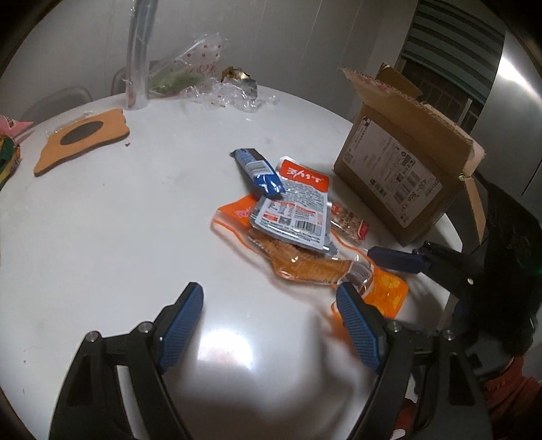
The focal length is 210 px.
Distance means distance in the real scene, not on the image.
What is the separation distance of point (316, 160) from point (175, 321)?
0.958ft

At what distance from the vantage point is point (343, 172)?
272 mm

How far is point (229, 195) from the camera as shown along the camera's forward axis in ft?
0.669

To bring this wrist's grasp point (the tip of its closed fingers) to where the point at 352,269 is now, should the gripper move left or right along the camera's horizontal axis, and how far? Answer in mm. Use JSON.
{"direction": "right", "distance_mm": 63}

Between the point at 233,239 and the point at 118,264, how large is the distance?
9.7cm

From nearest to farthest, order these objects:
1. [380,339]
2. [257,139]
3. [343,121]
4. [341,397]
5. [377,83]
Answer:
[380,339], [341,397], [377,83], [257,139], [343,121]

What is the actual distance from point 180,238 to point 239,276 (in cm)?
5.7

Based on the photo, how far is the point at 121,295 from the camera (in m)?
0.112

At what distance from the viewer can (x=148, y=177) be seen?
194mm

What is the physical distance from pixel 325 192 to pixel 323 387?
0.589 feet

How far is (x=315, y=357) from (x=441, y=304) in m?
0.178

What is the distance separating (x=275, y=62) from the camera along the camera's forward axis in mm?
969

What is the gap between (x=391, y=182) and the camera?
0.679 feet

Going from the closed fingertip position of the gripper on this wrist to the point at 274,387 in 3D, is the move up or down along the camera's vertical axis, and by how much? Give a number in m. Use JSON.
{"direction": "down", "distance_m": 0.063}

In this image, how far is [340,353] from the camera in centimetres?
12.4

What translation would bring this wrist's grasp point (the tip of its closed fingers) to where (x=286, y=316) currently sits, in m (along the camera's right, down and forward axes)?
(0.012, 0.027, 0.006)

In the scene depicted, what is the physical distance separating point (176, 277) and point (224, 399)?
3.51 inches

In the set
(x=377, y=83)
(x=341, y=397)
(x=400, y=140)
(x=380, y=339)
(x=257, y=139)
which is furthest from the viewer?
(x=257, y=139)

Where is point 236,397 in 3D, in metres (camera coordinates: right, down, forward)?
(-0.019, 0.100, 0.091)

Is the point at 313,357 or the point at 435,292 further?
the point at 435,292

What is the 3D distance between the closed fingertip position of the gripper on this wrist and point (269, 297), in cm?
2.0

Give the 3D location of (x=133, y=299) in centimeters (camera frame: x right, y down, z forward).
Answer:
(-9.2, 4.8, 11.4)

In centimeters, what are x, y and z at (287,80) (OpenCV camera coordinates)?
(11.5, -96.6, 112.0)

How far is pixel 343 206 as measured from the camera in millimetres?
220

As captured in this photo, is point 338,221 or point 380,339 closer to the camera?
point 380,339

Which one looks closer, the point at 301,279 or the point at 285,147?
the point at 301,279

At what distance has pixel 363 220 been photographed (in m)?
0.216
